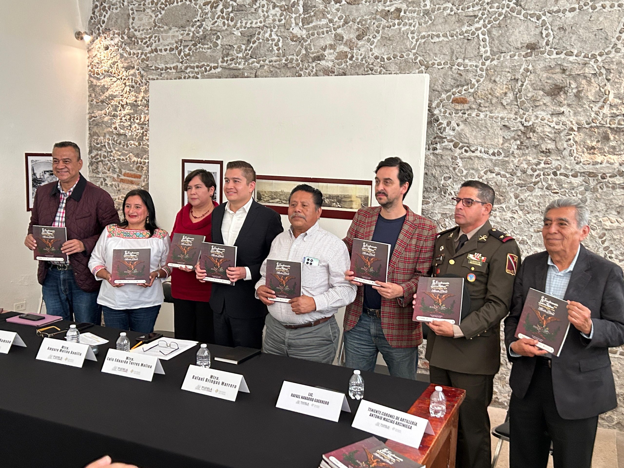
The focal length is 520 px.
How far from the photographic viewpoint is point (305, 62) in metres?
4.88

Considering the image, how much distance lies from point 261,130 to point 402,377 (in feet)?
9.02

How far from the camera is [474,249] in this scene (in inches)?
106

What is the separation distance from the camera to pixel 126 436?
1.85m

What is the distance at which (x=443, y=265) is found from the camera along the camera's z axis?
280 cm

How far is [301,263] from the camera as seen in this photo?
117 inches

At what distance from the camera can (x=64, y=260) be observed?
3820mm

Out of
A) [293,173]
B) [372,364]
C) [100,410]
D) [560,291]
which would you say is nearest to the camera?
[100,410]

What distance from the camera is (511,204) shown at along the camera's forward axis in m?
4.20

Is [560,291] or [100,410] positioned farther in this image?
[560,291]

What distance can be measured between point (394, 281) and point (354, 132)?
6.21ft

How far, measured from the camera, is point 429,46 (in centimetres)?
437

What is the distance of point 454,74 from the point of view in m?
4.30

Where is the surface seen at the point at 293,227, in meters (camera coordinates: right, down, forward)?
(-0.11, -0.04, 3.17)

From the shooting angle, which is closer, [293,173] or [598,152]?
[598,152]

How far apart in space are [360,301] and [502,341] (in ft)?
5.71

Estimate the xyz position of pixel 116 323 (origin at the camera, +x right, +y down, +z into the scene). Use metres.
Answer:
(-1.34, 0.61, 3.58)

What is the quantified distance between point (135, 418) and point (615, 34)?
3998 millimetres

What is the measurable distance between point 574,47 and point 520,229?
1423 millimetres

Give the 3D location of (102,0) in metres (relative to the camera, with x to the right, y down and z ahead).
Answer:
(-2.31, -2.57, 5.75)

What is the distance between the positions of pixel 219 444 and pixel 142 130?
15.1 feet

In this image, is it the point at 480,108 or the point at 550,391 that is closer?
the point at 550,391

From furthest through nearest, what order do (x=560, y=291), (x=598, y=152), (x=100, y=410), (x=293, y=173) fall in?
(x=293, y=173) > (x=598, y=152) > (x=560, y=291) > (x=100, y=410)
